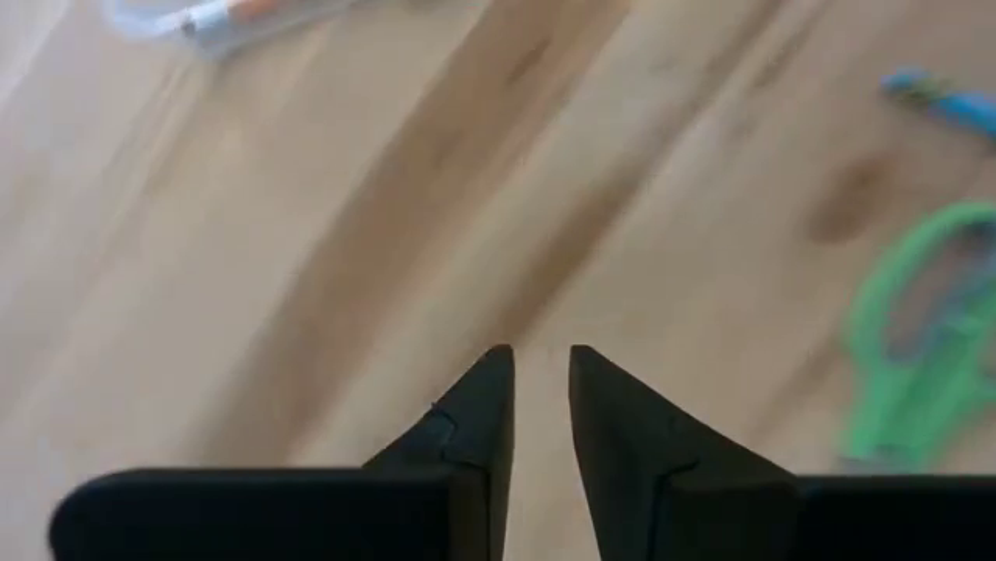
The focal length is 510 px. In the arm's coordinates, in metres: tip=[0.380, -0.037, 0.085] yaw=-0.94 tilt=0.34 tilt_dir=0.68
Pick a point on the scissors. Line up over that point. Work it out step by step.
Scissors: at (928, 388)
Going straight down, the gripper lands at: (533, 332)
Error right in the picture ≈ 0.141 m
Error up in the picture ≈ -0.019 m
Picture right, in the arm's axes = (cos(yaw), sin(yaw)) = (cos(-0.94), sin(-0.94)) = (0.590, -0.808)
Picture up, in the arm's axes = (-sin(yaw), cos(yaw)) = (0.808, 0.590)
Move = error right * picture right + error up * picture up = 0.141 * (0.590, -0.808) + (-0.019) * (0.808, 0.590) = (0.068, -0.125) m
Goal = tip + move = (0.380, -0.037) + (0.068, -0.125) = (0.448, -0.162) m
Distance to move = sqrt(0.068^2 + (-0.125)^2) = 0.142 m
Lined up before moving (within 0.02 m)? 0.142 >= 0.02, so no
